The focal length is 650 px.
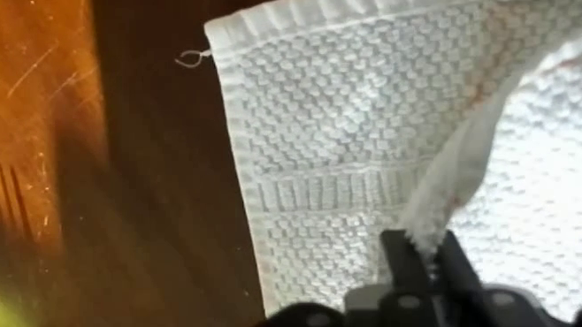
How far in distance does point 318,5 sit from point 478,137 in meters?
0.071

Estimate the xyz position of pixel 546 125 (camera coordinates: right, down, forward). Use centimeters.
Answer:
(6.9, -1.0, 17.4)

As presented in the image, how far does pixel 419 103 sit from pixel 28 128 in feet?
0.510

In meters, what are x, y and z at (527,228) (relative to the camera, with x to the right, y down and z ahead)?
(0.069, 0.019, 0.186)

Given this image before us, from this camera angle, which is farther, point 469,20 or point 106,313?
point 106,313

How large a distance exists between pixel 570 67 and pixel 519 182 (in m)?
0.033

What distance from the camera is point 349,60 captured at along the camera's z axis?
214 mm

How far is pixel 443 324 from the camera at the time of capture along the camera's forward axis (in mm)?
118

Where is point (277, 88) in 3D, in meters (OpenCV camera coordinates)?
(-0.005, -0.025, 0.224)

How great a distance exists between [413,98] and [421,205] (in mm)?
45

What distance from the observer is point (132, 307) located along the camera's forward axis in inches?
10.93

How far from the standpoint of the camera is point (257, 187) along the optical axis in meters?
0.239

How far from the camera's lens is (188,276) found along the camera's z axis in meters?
0.264

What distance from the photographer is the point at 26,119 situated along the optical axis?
261 millimetres

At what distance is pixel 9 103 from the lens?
26.1cm

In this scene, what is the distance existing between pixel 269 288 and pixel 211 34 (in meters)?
0.099

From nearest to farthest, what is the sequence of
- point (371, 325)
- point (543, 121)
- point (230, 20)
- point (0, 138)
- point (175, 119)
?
point (371, 325), point (543, 121), point (230, 20), point (175, 119), point (0, 138)

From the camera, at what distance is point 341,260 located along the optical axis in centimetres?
23.3

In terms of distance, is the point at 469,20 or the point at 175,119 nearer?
the point at 469,20

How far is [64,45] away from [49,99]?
0.075ft

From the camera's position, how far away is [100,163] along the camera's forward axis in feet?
0.846

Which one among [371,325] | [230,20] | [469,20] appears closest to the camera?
[371,325]

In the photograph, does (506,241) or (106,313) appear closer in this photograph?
(506,241)
